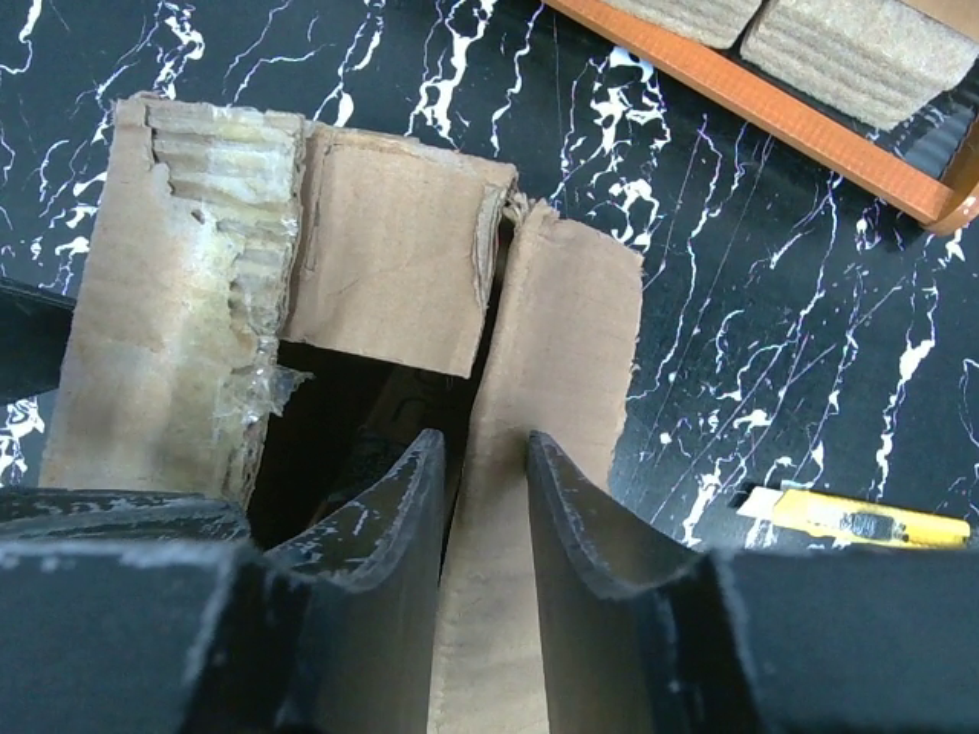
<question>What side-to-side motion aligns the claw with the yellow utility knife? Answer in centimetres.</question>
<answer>right 19</answer>
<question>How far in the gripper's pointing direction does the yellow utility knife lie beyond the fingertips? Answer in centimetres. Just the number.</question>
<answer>8</answer>
